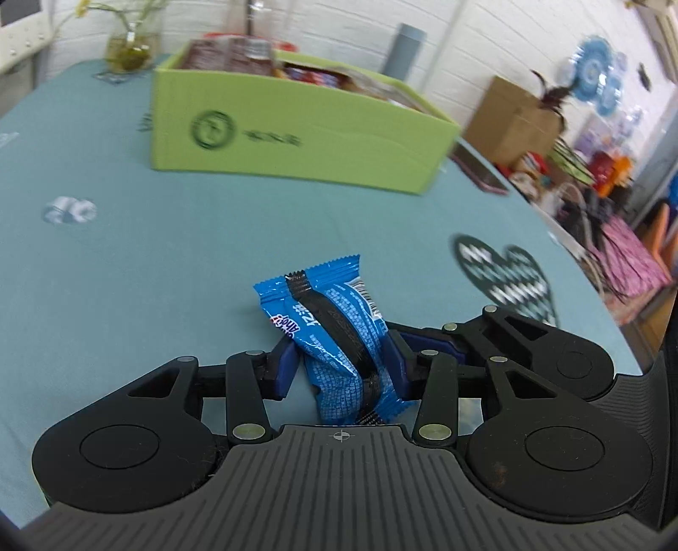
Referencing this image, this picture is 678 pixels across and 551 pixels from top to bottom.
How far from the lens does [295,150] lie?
10.24 inches

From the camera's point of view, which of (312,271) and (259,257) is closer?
(312,271)

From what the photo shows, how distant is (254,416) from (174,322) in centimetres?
11.4

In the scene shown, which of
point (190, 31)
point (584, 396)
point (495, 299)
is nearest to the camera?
point (584, 396)

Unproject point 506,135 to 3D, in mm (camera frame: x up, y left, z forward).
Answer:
(365, -451, 754)

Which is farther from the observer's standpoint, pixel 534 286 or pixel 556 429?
pixel 534 286

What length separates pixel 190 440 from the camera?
5.4 centimetres

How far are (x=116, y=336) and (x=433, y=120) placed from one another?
30.2 cm

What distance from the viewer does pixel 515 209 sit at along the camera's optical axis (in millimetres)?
439

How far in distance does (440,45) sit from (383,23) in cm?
17.4

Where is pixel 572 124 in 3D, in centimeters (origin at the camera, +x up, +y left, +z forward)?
(59.1, -95.0, 97.2)

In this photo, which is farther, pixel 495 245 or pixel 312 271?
pixel 495 245

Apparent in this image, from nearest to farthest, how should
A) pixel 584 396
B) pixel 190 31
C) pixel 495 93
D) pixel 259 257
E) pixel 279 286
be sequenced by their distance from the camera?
pixel 584 396 → pixel 279 286 → pixel 259 257 → pixel 190 31 → pixel 495 93

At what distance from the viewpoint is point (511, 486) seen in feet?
0.136

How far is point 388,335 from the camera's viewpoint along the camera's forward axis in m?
0.139

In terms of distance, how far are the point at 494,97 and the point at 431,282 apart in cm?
81.7

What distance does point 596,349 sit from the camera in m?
0.112

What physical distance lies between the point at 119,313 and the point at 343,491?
0.160 m

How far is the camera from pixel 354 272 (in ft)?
0.574

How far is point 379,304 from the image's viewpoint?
8.41 inches

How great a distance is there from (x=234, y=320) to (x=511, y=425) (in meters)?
0.150

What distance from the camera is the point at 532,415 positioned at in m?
0.060

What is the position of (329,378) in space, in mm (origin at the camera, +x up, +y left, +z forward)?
(-51, 7, 136)
